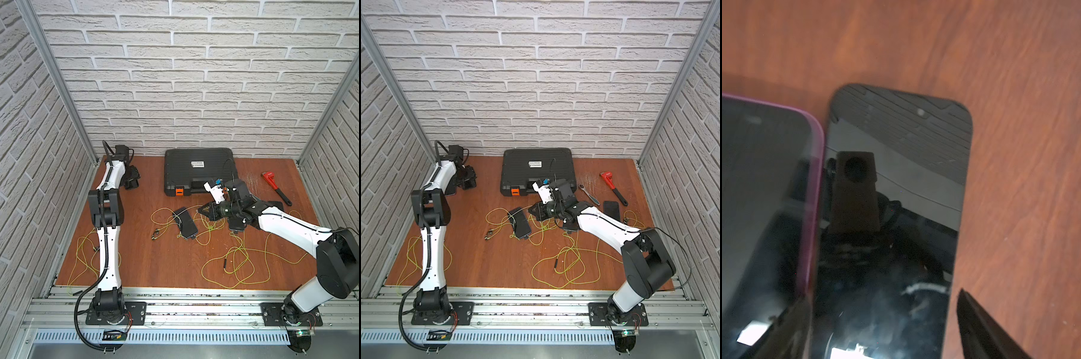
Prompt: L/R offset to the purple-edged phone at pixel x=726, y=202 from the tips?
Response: Left by 77 mm.

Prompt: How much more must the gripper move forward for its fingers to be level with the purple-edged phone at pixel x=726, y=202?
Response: 22 mm.

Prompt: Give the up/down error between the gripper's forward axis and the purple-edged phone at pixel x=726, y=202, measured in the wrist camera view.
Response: Up by 37 mm.

